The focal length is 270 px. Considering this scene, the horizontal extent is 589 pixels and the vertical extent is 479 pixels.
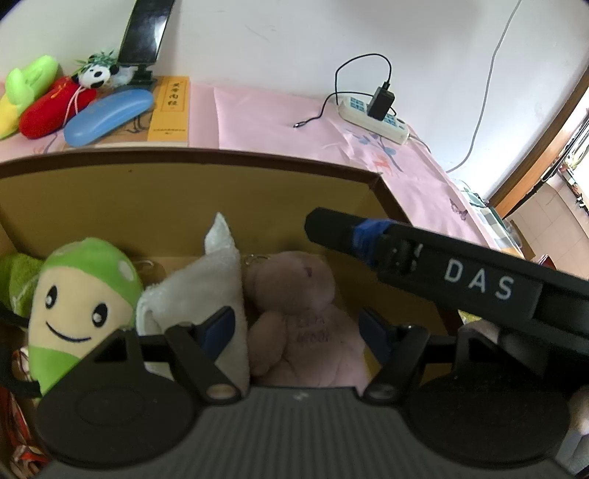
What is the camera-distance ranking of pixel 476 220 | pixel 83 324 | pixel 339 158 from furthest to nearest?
pixel 476 220
pixel 339 158
pixel 83 324

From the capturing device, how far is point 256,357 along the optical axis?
15.6 centimetres

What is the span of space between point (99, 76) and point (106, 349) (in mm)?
431

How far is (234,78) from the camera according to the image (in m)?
0.47

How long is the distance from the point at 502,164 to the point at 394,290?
1.29 meters

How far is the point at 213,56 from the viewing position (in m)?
0.41

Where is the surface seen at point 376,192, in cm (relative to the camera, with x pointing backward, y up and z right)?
(-21.2, 4.2, 5.8)

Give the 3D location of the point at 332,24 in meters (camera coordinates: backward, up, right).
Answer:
(-0.418, 0.442, 0.057)

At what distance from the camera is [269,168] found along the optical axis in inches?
7.01

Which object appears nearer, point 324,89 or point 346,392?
point 346,392

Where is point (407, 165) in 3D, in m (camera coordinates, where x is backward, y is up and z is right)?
(-0.511, 0.160, 0.209)

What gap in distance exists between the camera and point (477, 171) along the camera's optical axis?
3.329 feet

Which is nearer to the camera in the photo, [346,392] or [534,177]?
[346,392]

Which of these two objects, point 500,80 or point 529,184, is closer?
point 500,80

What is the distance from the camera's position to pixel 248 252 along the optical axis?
0.798ft

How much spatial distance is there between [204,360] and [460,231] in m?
0.47

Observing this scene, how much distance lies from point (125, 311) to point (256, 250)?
0.436ft

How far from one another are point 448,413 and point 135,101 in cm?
42.5

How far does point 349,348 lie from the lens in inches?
7.29

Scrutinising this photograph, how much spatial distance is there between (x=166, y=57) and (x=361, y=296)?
519 mm

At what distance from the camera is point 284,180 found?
0.619 feet

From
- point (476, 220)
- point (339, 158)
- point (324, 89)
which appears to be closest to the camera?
point (339, 158)

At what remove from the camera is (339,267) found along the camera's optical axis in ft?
0.85
